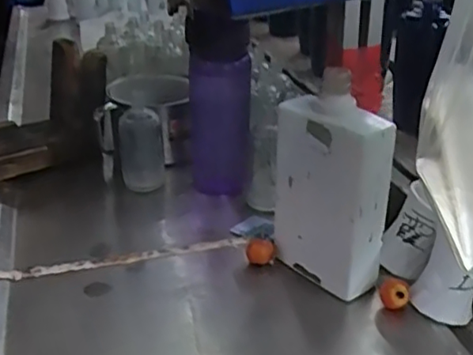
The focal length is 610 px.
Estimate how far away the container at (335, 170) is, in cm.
57.6
